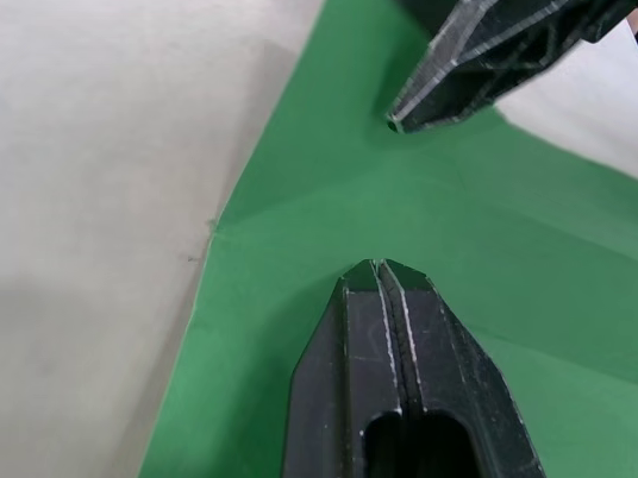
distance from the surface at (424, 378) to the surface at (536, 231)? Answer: 7.8 centimeters
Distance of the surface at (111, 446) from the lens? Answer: 7.5 centimeters
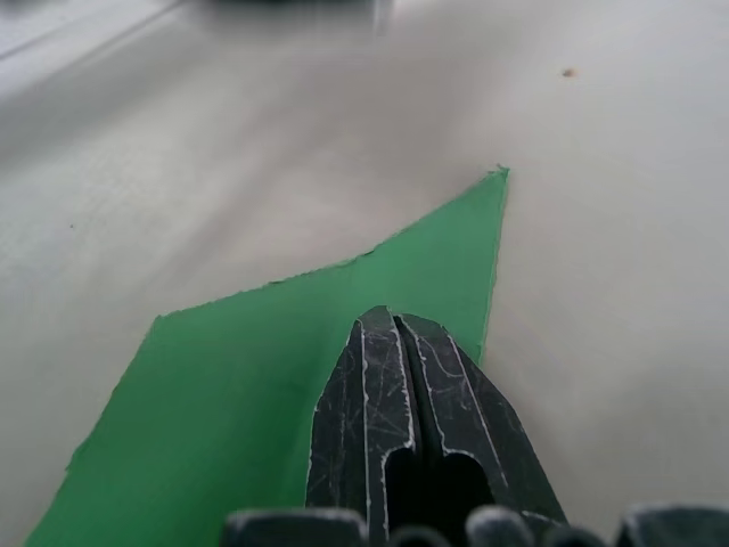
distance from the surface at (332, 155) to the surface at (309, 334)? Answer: 6.9 centimeters
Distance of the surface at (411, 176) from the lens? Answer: 13.8 centimeters
